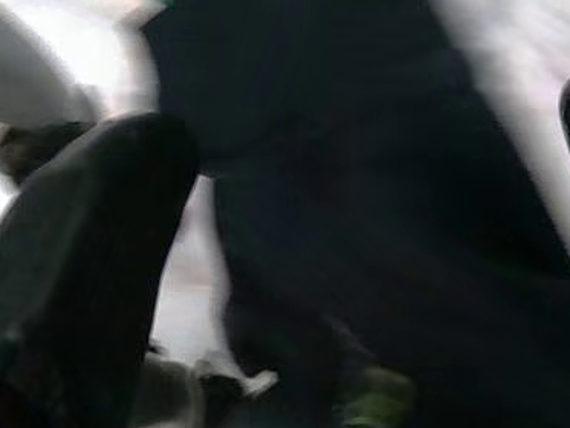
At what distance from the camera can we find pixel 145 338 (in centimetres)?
8.1

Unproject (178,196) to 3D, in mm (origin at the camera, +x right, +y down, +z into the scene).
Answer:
(-16, -3, 92)

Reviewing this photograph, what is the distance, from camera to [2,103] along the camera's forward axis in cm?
39.1

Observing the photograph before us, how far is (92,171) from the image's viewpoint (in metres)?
0.072

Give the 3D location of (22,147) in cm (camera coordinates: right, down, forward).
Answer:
(-17.9, -4.6, 43.2)

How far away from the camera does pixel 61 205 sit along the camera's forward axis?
0.068 m

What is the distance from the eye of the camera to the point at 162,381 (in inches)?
19.47

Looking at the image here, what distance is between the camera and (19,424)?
2.82 inches

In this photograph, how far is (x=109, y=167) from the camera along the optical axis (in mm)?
75

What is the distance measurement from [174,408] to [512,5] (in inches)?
30.11

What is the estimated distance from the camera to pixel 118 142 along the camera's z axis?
0.267 feet

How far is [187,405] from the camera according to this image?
0.529 m

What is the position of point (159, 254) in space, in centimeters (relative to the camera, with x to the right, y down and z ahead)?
(-1.6, 0.5, 8.2)
